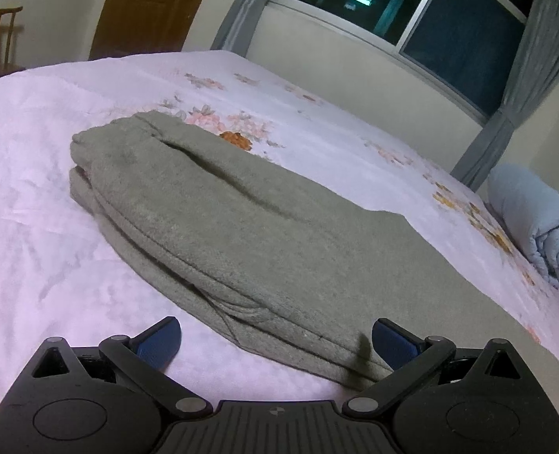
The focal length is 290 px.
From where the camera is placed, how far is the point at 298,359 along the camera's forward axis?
150mm

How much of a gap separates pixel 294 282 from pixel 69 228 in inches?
6.11

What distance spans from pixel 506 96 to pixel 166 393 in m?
2.163

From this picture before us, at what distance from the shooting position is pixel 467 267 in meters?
0.413

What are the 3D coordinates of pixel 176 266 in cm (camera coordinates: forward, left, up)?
(14.9, 5.5, -2.1)

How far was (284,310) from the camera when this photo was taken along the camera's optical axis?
147 millimetres

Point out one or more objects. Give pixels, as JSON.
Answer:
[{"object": "window", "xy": [462, 30]}, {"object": "bed", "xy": [22, 214]}, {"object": "rolled blue blanket", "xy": [544, 226]}]

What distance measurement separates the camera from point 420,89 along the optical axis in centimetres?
152.0

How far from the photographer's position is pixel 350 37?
1.448m

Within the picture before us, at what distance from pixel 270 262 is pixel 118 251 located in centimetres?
9.8

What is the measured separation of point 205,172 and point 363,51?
169.9cm

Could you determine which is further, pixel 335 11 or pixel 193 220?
pixel 335 11

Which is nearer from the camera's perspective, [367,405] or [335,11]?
[367,405]

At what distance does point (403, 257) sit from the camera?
0.914 ft

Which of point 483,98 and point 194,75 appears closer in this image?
point 194,75

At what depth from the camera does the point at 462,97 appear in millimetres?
1500

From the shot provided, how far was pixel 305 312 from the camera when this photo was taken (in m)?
0.151

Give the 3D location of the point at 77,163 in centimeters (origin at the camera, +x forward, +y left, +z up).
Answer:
(17.3, 14.6, 4.9)
